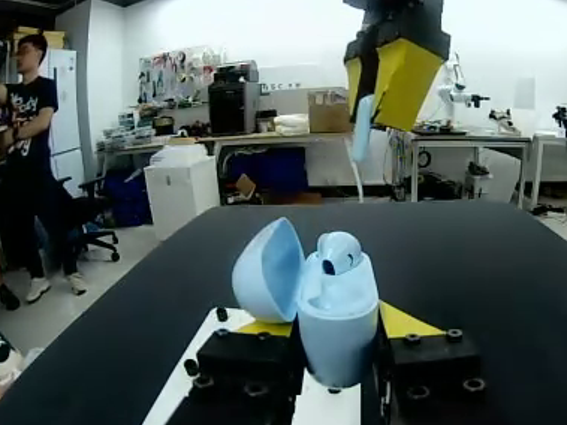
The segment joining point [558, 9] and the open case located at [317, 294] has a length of 410 cm.
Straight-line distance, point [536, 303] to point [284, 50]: 311 cm.
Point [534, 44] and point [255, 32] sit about 298 cm from each other.
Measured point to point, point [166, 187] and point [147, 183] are 19 cm apart.
